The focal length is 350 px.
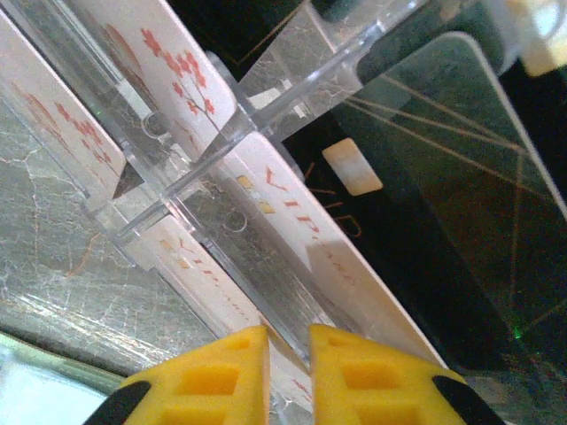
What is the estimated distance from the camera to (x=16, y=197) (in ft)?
0.40

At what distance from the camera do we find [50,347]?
0.13m

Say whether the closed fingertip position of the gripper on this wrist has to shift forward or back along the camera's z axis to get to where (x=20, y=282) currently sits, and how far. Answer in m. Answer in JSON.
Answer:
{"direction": "forward", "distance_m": 0.032}

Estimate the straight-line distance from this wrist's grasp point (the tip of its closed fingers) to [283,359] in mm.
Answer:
7

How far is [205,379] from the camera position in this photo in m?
0.07

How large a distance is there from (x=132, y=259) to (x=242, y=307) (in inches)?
2.28

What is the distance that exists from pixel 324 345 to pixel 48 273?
0.357 feet

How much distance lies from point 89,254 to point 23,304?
3.1 centimetres

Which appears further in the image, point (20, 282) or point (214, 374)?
point (20, 282)

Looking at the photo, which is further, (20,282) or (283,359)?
(20,282)

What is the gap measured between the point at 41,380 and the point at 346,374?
0.12m

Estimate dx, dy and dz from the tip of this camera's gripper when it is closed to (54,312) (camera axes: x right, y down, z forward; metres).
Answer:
(-0.088, 0.004, 0.036)

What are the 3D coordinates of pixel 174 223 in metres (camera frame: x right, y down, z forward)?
(-0.029, 0.004, 0.090)

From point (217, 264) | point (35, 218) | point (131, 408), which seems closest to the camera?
point (131, 408)

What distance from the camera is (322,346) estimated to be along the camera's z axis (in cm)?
7.7

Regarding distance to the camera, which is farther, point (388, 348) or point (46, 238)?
point (46, 238)

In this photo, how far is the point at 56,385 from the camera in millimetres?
130

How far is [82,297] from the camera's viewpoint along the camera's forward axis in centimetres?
13.0

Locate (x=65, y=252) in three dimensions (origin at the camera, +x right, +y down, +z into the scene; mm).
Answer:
(-82, 16, 126)

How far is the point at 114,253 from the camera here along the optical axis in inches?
5.06

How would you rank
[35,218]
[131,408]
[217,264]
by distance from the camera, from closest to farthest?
[131,408], [217,264], [35,218]

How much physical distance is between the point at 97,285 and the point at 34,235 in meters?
0.03

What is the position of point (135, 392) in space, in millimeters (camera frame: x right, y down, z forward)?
(-27, 33, 61)

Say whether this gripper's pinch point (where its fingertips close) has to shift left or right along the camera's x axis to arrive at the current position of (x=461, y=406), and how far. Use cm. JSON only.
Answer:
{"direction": "right", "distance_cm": 2.8}

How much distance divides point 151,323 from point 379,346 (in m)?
0.10

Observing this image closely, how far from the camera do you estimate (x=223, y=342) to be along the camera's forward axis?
3.16 inches

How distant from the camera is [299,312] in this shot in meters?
0.09
